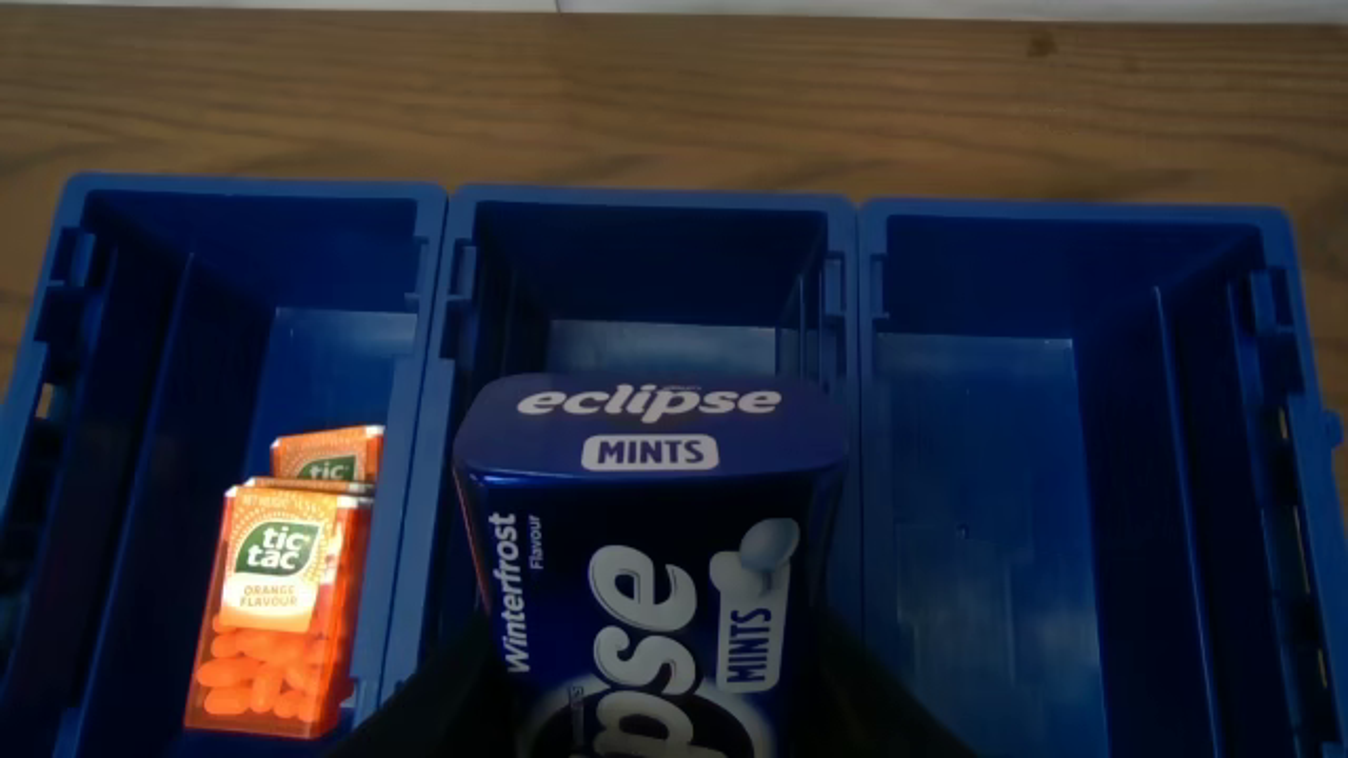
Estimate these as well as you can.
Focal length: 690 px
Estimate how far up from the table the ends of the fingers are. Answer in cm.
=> 12.9
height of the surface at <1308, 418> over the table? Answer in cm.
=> 8.5
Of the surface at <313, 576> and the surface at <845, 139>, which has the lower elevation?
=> surface at <845, 139>
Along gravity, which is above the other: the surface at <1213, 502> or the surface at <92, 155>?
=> surface at <1213, 502>
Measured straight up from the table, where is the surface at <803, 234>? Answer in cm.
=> 7.2
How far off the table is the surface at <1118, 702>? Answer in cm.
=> 1.6
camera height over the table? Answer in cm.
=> 23.3
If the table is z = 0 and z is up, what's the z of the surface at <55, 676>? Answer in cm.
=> 6.3
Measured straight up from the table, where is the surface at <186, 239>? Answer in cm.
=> 6.2
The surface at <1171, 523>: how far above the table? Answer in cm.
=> 4.5
